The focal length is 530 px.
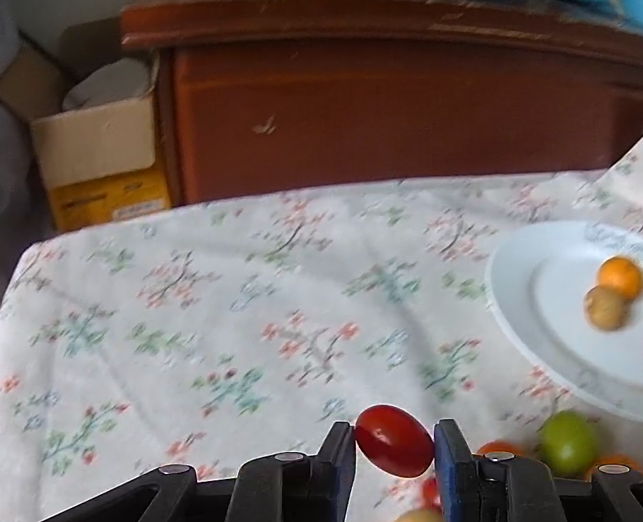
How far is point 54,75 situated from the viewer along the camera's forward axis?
0.62 m

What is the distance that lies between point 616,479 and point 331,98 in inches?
13.37

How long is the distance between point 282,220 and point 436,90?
0.507ft

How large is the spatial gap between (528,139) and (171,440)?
372mm

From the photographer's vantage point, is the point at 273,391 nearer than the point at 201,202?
Yes

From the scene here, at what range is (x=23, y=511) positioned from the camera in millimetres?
201

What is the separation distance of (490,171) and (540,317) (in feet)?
0.59

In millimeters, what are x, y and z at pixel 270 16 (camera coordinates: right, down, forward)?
(-37, -158, 317)

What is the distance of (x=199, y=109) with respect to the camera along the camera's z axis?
1.177 ft

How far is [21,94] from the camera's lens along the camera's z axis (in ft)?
1.58

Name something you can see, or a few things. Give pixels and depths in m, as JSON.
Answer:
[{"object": "white plate", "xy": [547, 328], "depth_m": 0.301}, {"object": "red cherry tomato", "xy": [393, 439], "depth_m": 0.135}, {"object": "floral tablecloth", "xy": [229, 328], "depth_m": 0.311}]

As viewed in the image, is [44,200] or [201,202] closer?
[201,202]

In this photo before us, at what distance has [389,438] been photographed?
5.33 inches

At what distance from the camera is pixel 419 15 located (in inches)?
13.12

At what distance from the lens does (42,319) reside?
0.31 meters

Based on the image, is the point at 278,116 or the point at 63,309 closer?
the point at 63,309

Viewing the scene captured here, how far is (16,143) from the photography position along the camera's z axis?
1.459ft

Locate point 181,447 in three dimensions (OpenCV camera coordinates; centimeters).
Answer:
(-7.1, 8.9, 24.1)
